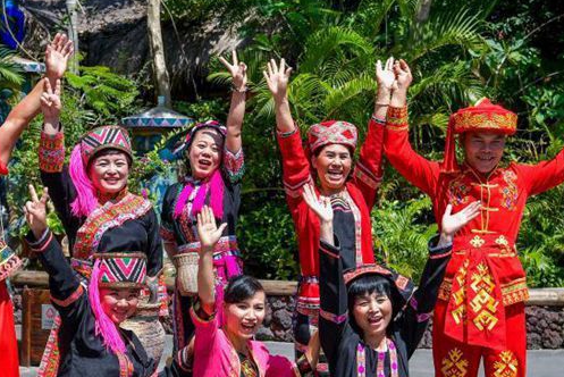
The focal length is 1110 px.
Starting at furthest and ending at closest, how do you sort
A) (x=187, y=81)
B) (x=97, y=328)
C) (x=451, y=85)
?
(x=187, y=81)
(x=451, y=85)
(x=97, y=328)

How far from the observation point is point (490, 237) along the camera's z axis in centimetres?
546

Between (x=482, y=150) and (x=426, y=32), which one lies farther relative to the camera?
(x=426, y=32)

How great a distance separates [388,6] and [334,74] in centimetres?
91

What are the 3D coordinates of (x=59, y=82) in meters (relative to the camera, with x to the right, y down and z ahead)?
(-1.05, -0.50, 5.22)

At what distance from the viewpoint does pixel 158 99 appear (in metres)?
13.4

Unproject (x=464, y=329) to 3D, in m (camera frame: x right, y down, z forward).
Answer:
(0.87, 0.68, 5.35)

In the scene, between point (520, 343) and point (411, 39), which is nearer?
point (520, 343)

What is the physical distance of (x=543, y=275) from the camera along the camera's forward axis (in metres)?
11.1

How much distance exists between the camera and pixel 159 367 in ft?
17.4

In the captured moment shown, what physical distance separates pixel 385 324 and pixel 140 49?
33.7ft

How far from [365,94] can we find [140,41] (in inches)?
184

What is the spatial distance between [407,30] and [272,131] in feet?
5.79

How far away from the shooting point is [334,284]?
496 centimetres

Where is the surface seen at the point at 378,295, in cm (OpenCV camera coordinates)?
(44, 49, 506)

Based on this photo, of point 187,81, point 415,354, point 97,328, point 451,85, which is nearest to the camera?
point 97,328

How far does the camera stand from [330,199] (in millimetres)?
5584

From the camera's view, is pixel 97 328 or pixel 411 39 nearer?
pixel 97 328

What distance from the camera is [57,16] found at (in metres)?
15.9

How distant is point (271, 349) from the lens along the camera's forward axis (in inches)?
403

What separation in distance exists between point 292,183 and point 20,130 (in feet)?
4.55

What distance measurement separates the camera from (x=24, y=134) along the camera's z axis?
11.9 m

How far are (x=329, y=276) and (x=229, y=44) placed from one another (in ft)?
29.5
